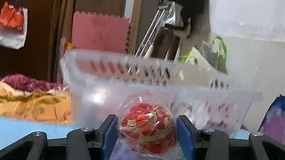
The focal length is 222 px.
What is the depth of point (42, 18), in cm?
207.4
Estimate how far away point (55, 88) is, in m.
1.16
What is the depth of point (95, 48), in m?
2.70
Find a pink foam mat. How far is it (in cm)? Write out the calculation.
Location: (99, 31)
Opposite edges: (71, 29), (128, 34)
Span in pixels = sqrt((128 - 71)**2 + (34 - 29)**2) = 57 px
True span ~ 72.3 cm
Depth = focal length * true span / span in pixels = 222 * 72.3 / 57 = 281.6 cm
